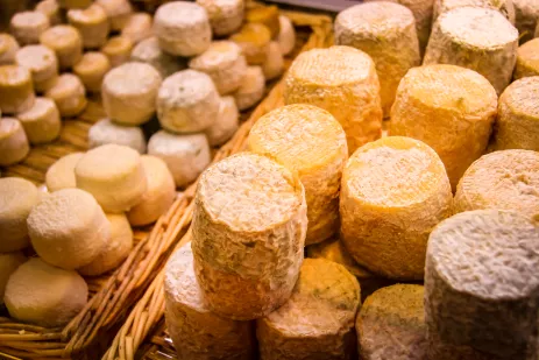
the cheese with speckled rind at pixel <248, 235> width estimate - 6 centimeters
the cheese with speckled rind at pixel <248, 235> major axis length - 9 centimeters
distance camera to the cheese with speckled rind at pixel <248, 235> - 48 centimeters
